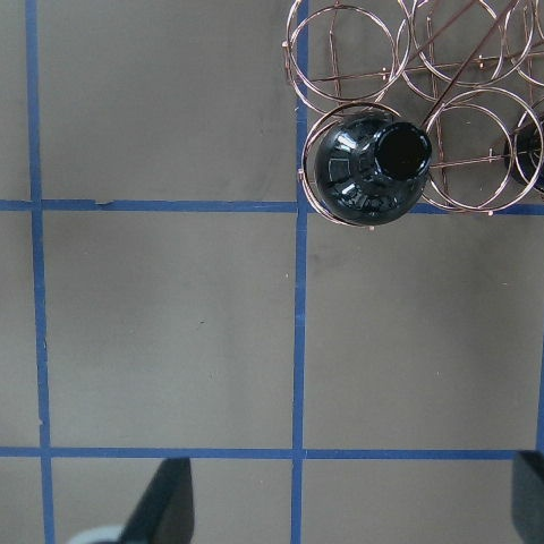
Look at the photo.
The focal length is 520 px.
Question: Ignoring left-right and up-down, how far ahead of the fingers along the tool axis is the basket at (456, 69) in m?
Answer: 0.335

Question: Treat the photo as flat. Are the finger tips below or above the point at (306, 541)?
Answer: above

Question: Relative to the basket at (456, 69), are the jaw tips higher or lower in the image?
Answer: lower

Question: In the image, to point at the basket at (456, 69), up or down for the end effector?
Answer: up

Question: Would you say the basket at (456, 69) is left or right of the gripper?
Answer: right

